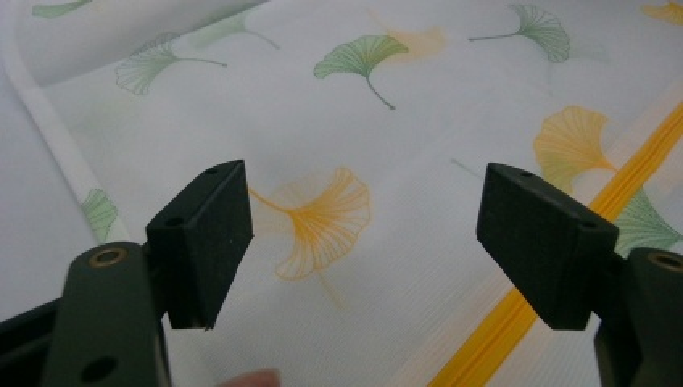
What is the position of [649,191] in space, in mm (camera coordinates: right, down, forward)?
(134, -1, 150)

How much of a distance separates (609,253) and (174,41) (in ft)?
0.77

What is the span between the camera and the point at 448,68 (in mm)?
193

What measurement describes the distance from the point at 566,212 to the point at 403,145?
0.10 meters

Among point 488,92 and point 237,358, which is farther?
point 488,92

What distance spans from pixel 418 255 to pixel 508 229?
1.88 inches

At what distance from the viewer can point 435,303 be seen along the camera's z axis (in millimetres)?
126

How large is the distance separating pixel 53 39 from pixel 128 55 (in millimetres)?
53

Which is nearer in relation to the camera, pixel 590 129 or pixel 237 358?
pixel 237 358

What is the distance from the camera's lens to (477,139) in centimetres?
16.7

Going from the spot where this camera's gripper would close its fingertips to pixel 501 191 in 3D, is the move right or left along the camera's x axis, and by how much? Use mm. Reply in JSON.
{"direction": "right", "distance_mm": 39}

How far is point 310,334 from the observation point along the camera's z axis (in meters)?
0.12

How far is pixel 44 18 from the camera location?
22.4 centimetres

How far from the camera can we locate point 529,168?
6.19 inches

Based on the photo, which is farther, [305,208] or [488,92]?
[488,92]

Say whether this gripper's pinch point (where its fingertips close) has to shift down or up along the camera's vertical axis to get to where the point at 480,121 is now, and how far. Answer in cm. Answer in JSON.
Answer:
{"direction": "up", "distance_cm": 3.1}

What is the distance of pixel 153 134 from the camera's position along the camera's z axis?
17.2 cm

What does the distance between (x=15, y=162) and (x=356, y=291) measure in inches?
6.73

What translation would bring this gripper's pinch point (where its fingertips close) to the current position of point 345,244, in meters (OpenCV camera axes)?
(-0.003, 0.025, 0.032)

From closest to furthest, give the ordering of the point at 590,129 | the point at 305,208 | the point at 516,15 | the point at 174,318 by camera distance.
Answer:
the point at 174,318 < the point at 305,208 < the point at 590,129 < the point at 516,15

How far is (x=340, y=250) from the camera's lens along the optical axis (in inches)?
5.42

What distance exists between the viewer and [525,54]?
0.651 feet

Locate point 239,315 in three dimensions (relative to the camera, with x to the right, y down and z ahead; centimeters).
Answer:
(-3.7, 4.4, 12.5)

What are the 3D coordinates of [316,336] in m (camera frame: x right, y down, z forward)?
(-0.009, 0.049, 0.121)

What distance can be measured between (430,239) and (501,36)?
0.14 meters

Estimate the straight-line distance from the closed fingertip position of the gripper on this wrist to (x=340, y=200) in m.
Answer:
0.04

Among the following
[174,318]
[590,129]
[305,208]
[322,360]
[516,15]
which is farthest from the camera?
[516,15]
